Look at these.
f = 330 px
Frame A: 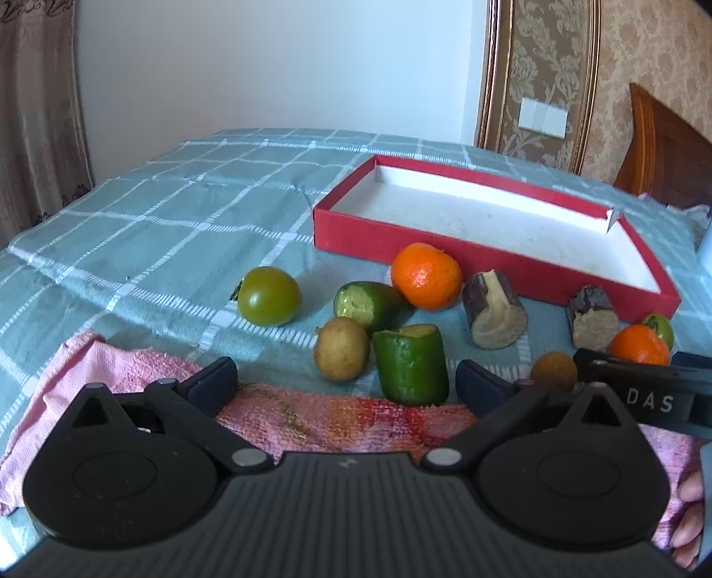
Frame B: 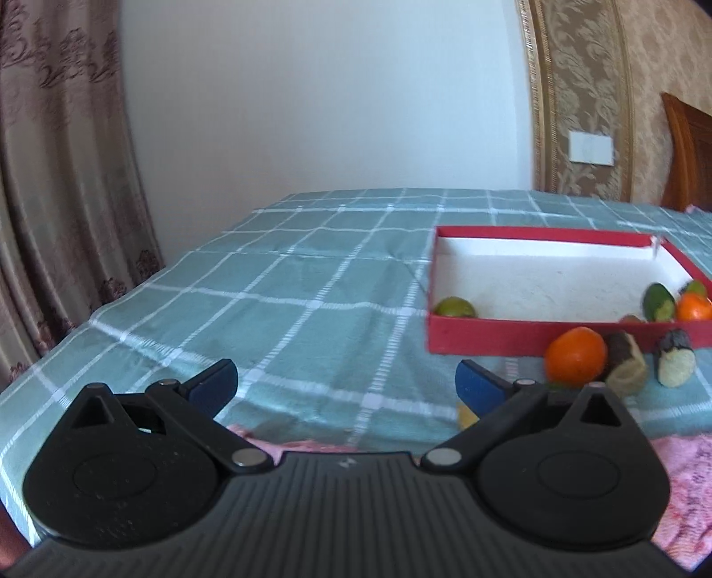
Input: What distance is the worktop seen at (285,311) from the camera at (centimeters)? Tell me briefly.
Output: Close to 31.0 centimeters.
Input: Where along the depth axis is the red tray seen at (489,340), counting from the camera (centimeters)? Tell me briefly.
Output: Close to 21.0 centimeters.
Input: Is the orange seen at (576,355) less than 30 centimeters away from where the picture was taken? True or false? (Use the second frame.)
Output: true
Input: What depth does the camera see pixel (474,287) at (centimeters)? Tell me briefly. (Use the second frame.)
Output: Depth: 30.0 centimeters.
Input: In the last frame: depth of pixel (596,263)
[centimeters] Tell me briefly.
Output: 30.6 centimeters or so.
